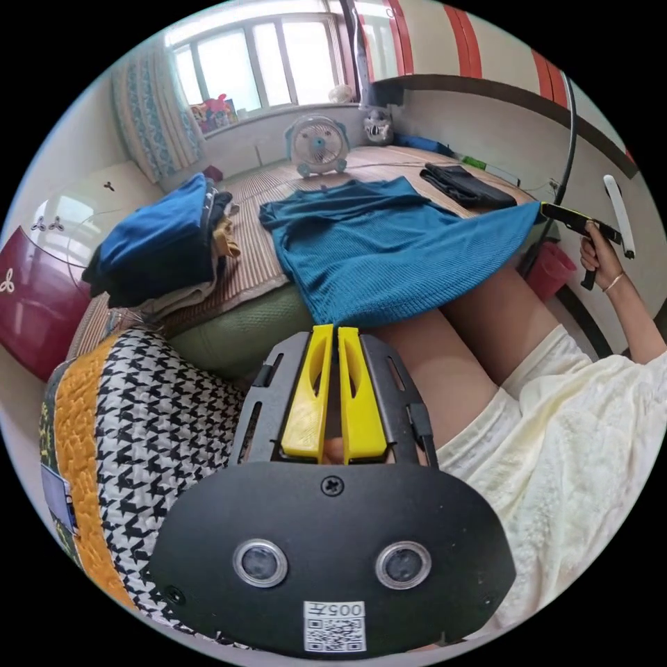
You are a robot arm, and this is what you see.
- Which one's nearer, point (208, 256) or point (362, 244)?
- point (208, 256)
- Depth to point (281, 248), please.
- 40.2cm
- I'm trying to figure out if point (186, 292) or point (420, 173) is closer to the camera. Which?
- point (186, 292)
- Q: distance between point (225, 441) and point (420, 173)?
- 116.1cm
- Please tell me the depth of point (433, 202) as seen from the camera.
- 49.0cm
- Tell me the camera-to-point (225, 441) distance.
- 32.7cm
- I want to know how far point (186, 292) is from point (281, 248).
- 22.9cm
